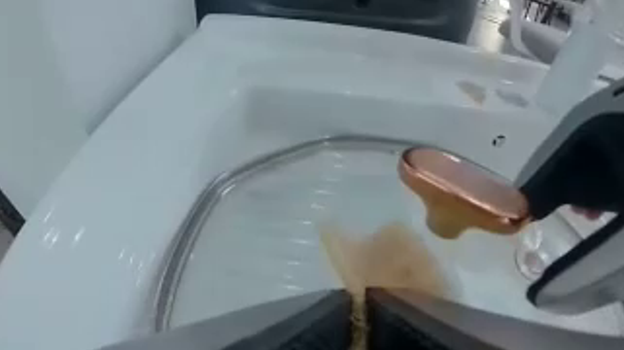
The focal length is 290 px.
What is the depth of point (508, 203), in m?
0.138
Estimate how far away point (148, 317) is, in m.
0.107
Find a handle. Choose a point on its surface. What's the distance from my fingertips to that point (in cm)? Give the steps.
Where the fingertips would meet: at (372, 274), depth ~ 11.0 cm
Handle: at (463, 189), depth ~ 13.5 cm
Forward = object depth - fingertip depth = 13.5 - 11.0 = 2.5 cm
Right of the fingertips ~ 4.6 cm
Down from the fingertips ~ -3.0 cm
Straight-line distance = sqrt(forward**2 + right**2 + down**2) = sqrt(2.5**2 + 4.6**2 + (-3.0)**2) = 6.0 cm
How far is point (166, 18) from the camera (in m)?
0.277
